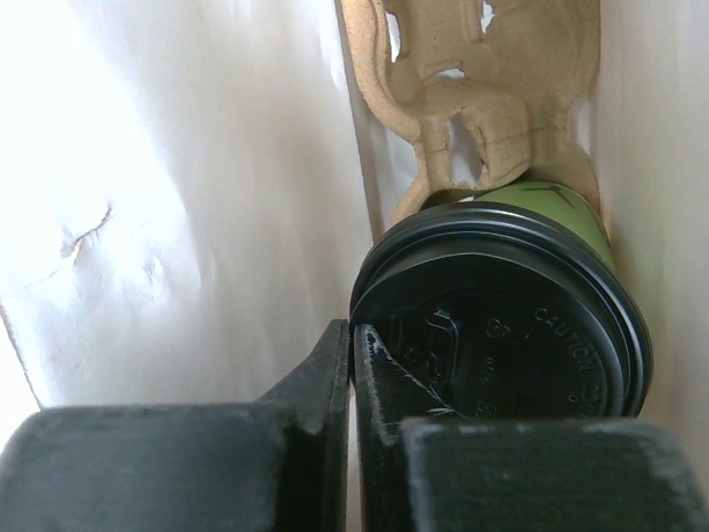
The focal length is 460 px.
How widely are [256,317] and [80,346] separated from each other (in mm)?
129

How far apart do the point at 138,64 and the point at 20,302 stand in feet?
0.590

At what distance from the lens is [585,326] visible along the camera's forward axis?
11.9cm

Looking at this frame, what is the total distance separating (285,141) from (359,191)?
0.050 meters

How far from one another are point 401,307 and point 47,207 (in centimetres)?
26.3

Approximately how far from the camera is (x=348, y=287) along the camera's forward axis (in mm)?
275

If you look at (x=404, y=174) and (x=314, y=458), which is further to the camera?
(x=404, y=174)

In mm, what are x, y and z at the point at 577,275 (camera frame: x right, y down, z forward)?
(61, 3, 123)

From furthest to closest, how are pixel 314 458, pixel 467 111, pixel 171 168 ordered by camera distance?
pixel 171 168, pixel 467 111, pixel 314 458

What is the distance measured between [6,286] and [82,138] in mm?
119

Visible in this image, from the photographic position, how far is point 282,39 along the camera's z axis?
0.793ft

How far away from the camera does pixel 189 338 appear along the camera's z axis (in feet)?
0.979

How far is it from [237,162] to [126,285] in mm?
112

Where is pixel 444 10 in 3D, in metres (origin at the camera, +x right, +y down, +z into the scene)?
(0.044, -0.125, 0.223)

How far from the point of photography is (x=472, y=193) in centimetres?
22.3

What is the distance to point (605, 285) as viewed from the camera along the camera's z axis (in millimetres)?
121

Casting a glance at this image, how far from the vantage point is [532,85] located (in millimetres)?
224

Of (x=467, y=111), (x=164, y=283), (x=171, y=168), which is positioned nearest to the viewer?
(x=467, y=111)

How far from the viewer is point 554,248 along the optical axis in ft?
0.405

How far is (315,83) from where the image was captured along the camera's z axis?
9.68 inches

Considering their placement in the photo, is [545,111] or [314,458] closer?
[314,458]

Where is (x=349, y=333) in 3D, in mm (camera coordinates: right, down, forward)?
(-1, 21, 139)

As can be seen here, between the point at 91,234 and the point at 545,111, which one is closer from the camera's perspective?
the point at 545,111
